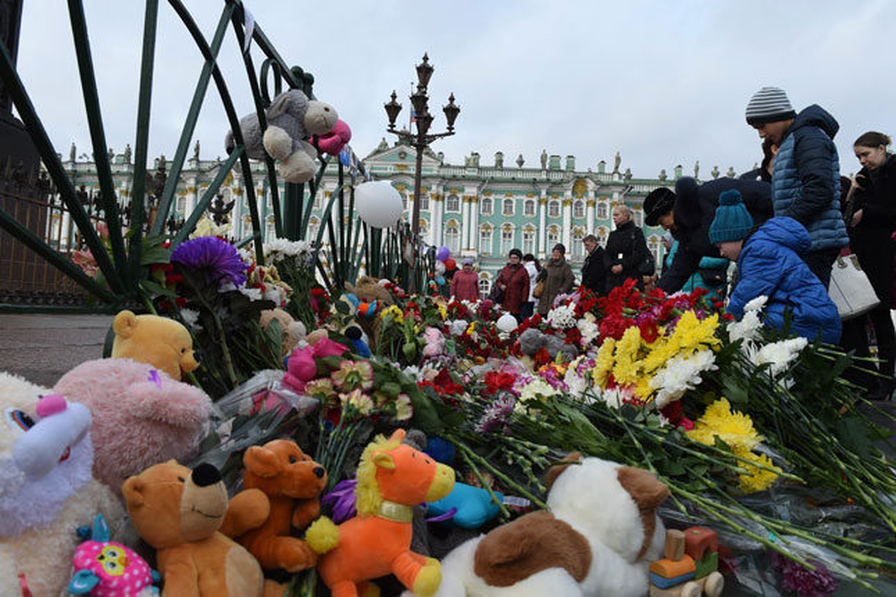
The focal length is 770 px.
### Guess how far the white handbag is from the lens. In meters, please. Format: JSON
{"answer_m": 3.54}

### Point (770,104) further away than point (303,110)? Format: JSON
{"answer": true}

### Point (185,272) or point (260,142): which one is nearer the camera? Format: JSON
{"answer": "point (185,272)"}

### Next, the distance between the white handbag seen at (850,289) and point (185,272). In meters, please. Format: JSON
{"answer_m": 2.94}

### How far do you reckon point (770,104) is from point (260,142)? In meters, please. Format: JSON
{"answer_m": 2.31}

